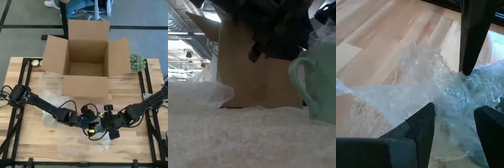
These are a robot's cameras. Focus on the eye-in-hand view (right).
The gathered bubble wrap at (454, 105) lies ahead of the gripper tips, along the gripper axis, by 1.0 cm.
